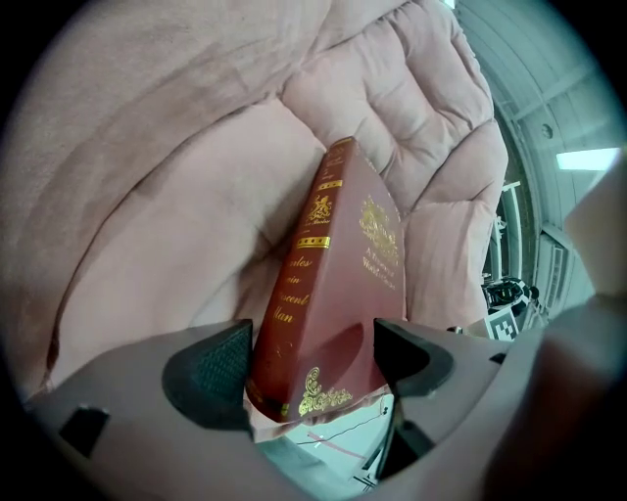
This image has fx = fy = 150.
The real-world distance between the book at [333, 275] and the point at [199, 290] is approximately three inches.
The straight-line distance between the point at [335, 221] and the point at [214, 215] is three inches.
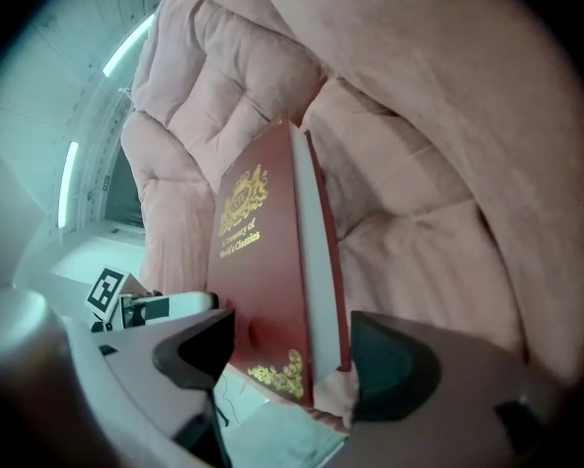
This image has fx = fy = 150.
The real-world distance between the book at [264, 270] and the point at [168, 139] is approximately eighteen inches.
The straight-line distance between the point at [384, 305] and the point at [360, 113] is five inches.
